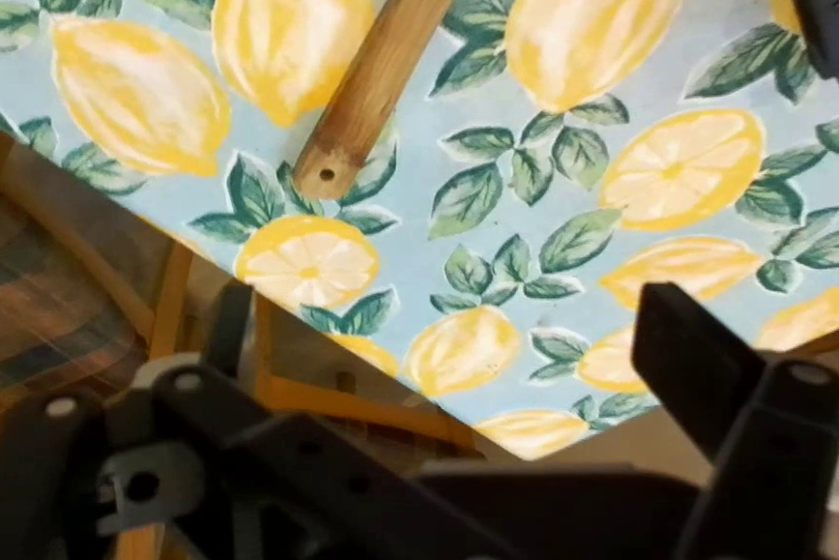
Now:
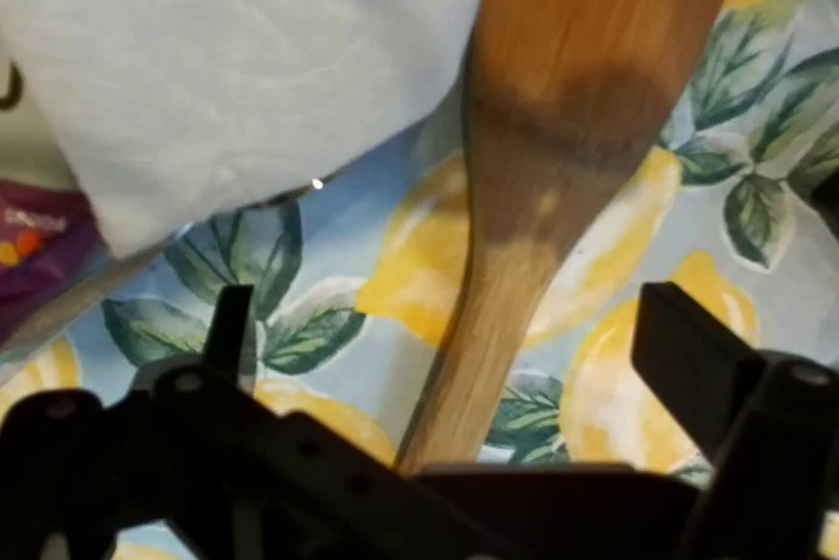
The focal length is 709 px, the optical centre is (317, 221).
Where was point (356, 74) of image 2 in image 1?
out of view
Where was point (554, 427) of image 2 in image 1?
[500, 32]
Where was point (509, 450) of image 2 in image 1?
[461, 41]
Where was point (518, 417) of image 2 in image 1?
[474, 13]
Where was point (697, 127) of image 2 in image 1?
out of view
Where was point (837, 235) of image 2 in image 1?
out of view
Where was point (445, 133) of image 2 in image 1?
out of view
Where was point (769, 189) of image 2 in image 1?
out of view
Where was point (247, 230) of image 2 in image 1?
out of view
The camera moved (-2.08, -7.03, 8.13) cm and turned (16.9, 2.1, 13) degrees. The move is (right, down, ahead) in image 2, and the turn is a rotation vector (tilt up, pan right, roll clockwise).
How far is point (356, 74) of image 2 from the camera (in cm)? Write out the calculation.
Same point in image 1: out of view, so can't triangulate
Depth ≈ 12.2 cm
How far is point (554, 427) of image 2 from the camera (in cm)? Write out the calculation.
Same point in image 1: (500, 32)
Lens distortion: small
Corrected for the turn = (500, 32) rotated by (-16.9, -2.1, -13) degrees = (444, 213)
Parallax in y = 213 - 427 = -214 px
Pixels from centre = 213 - 221 = -8 px
Depth = (focal length * move down - pixels from centre * move ahead) / parallax = (709 * (-7.03) - (-8) * 8.13) / (-214) = (-4984.27 - (-65.04)) / (-214) = -4919.23 / (-214) = 23.0 cm
